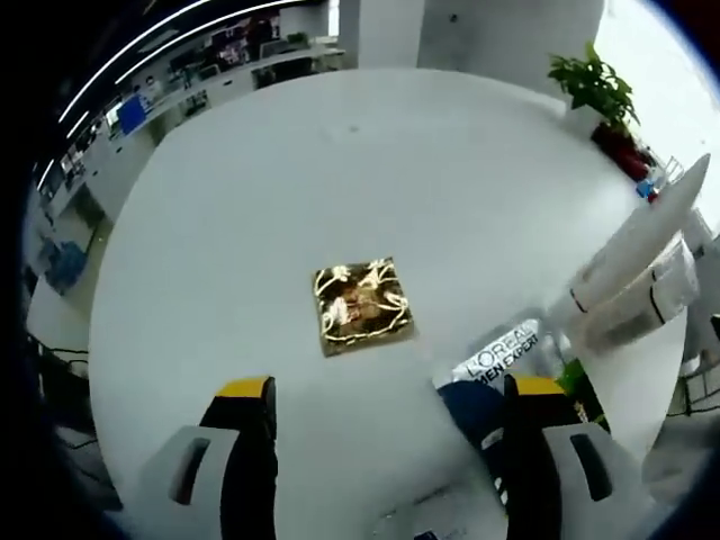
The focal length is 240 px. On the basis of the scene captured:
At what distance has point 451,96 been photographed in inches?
17.78

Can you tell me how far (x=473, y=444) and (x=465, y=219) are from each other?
18.8 cm

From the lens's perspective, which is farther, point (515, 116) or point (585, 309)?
point (515, 116)

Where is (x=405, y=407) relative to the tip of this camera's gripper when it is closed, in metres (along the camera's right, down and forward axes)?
(0.016, 0.029, 0.006)

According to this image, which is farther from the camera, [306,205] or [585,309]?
[306,205]

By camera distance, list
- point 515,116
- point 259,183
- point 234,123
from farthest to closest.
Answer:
point 515,116 → point 234,123 → point 259,183

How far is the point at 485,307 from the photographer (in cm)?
16.7

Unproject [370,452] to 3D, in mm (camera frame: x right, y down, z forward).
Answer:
(-7, 105, 114)

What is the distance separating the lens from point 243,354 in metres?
0.140

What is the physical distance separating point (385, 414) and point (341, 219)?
159mm

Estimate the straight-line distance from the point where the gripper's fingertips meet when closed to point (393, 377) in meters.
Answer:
0.022

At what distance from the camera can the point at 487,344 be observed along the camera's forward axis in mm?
152

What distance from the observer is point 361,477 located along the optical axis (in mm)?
105

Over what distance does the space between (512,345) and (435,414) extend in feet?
0.242

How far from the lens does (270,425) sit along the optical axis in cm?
7.5

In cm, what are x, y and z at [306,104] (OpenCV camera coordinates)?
(-15.8, -35.8, 37.8)

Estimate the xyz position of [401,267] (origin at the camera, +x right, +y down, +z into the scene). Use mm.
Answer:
(14, -8, 181)

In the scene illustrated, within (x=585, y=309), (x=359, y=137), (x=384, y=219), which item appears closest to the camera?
(x=585, y=309)

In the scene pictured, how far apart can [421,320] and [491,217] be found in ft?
0.437

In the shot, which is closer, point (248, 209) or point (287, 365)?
point (287, 365)

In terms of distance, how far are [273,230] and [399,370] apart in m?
0.158

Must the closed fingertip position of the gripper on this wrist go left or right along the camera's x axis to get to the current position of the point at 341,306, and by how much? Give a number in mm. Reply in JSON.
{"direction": "left", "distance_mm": 26}

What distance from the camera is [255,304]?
0.525ft

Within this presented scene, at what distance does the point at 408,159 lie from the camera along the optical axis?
0.261 metres

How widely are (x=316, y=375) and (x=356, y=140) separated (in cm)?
28.7

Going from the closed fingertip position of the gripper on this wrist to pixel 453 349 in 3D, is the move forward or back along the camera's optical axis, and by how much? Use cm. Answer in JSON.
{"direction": "forward", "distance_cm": 2.6}

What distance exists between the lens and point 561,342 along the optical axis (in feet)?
0.488
